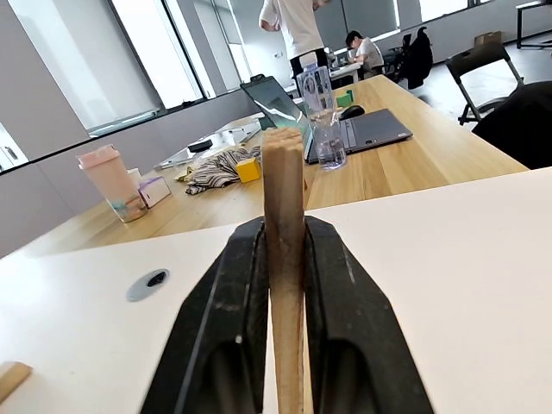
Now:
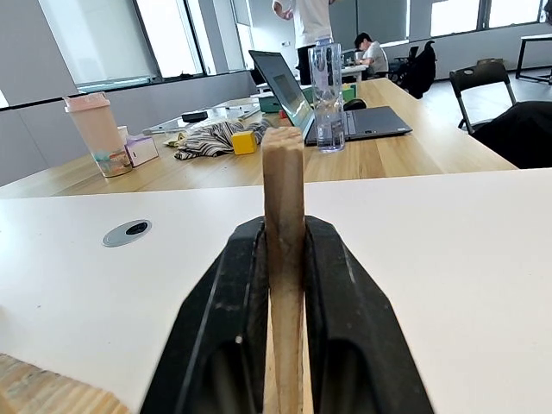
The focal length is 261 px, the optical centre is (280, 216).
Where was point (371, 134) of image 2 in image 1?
[371, 145]
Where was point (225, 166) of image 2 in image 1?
[234, 197]
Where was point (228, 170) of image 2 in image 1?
[237, 200]
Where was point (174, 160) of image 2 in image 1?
[186, 196]
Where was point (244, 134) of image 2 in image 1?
[248, 163]
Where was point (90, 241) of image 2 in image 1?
[116, 297]
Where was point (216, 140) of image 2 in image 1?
[222, 171]
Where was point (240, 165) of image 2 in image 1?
[248, 193]
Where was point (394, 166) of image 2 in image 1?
[398, 177]
